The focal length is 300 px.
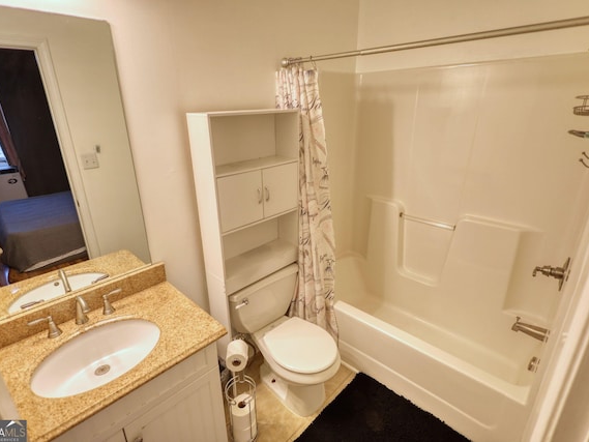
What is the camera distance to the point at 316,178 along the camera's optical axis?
1.83m

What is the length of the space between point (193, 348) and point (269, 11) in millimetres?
1656

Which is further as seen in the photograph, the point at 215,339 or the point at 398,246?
the point at 398,246

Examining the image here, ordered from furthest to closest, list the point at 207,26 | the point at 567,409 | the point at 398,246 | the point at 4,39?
the point at 398,246 → the point at 207,26 → the point at 4,39 → the point at 567,409

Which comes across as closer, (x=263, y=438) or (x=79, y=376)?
(x=79, y=376)

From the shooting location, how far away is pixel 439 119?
198 centimetres

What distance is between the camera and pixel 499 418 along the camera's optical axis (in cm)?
146

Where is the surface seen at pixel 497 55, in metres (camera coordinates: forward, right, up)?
(1.71, 1.14, 0.93)

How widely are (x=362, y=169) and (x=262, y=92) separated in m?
1.10

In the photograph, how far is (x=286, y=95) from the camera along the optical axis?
5.55 feet

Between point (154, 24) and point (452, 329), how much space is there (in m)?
2.50

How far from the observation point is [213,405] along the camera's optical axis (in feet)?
4.24

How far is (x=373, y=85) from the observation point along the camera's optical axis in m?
2.21

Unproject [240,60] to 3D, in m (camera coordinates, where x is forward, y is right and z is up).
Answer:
(1.54, -0.27, 0.82)

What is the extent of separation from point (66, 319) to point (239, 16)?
1584 mm

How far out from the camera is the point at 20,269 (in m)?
1.17

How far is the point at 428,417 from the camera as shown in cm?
169

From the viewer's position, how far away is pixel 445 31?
6.06ft

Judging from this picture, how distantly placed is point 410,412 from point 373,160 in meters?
1.69

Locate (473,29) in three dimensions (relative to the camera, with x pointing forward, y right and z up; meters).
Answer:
(1.74, 1.02, 1.10)

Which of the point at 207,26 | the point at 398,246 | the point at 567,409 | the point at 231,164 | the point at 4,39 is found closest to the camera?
the point at 567,409

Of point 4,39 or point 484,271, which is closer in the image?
point 4,39

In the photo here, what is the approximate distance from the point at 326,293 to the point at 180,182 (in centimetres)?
115
